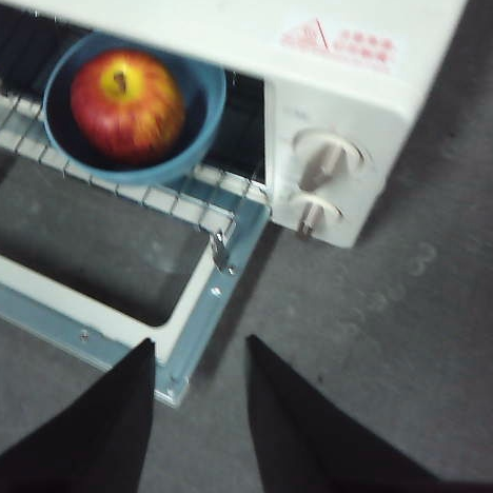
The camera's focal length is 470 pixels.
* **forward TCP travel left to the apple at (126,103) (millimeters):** 196
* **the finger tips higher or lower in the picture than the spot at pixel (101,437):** higher
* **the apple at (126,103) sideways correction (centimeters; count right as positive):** -4
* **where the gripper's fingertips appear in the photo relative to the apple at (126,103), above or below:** below
